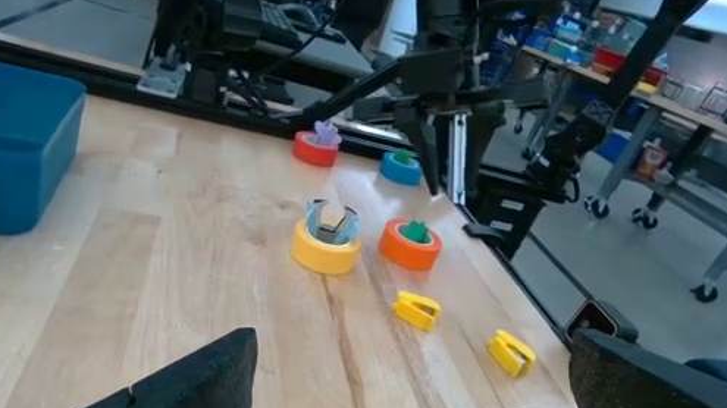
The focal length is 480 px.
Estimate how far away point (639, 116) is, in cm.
353.9
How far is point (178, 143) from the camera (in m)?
0.568
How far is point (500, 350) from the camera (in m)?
0.392
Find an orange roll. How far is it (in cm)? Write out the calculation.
Pixel: (414, 256)
Edges: (384, 233), (437, 258)
Apparent size = √((437 - 384)² + (258 - 233)²) = 59 px
Real size ≈ 6.0 cm
Depth = focal length · real size / apparent size = 480 · 6.0 / 59 = 48.8 cm
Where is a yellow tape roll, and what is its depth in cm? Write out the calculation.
Pixel: (323, 257)
Edges: (292, 239), (354, 261)
Apparent size = √((354 - 292)² + (261 - 239)²) = 66 px
Real size ≈ 5.9 cm
Depth = focal length · real size / apparent size = 480 · 5.9 / 66 = 42.9 cm
